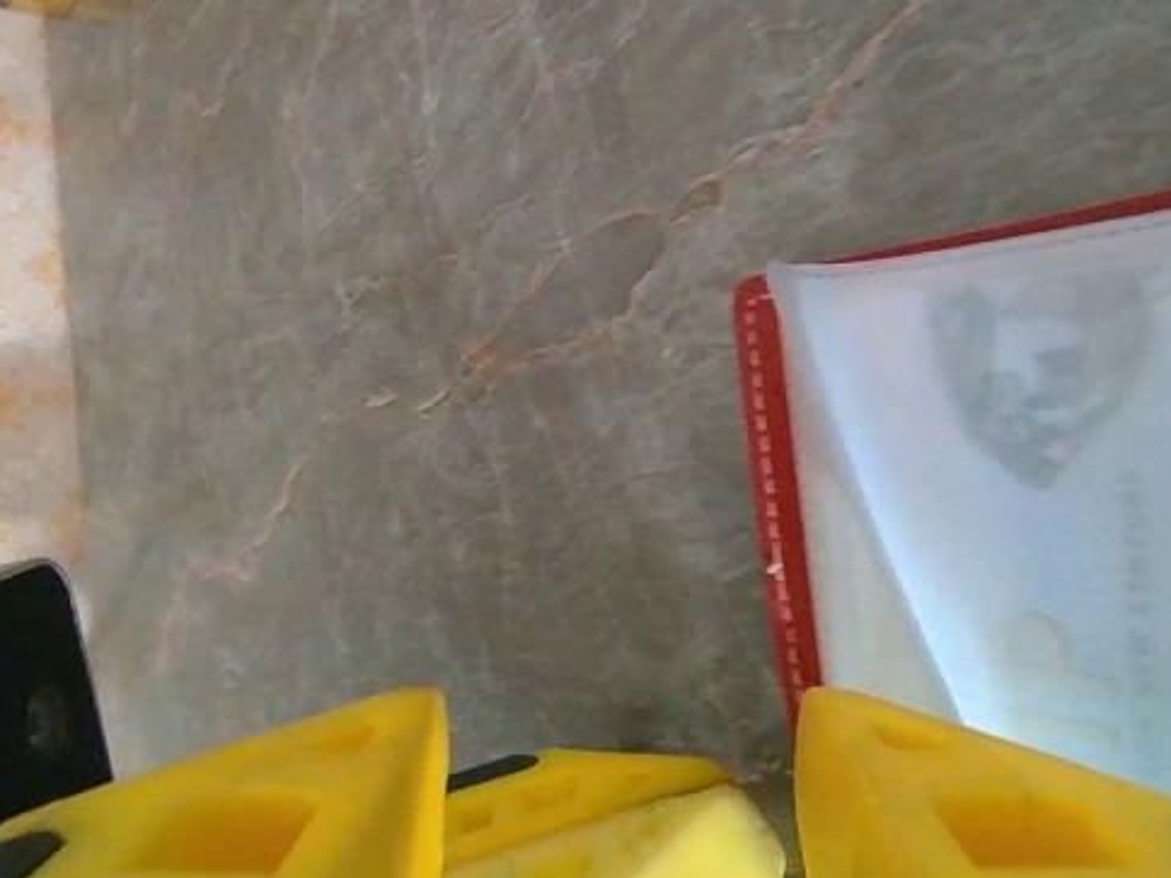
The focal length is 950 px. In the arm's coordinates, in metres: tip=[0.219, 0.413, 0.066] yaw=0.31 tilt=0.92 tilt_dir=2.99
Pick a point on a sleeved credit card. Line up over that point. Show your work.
Sleeved credit card: at (1157, 448)
Going straight down, the gripper lands at: (856, 642)
Offset right in the picture ≈ 0.033 m
Offset up in the picture ≈ 0.029 m
Picture right, in the arm's axes = (cos(yaw), sin(yaw)) = (cos(0.31), sin(0.31)) = (0.952, 0.305)
Picture up, in the arm's axes = (-sin(yaw), cos(yaw)) = (-0.305, 0.952)
Move = offset right × picture right + offset up × picture up = 0.033 × (0.952, 0.305) + 0.029 × (-0.305, 0.952) = (0.023, 0.038) m
Goal = tip + move = (0.219, 0.413) + (0.023, 0.038) = (0.242, 0.451) m
Length of the move = √(0.023² + 0.038²) = 0.044 m
Lined up to begin with (within 0.02 m)? 0.044 ≥ 0.02, so no
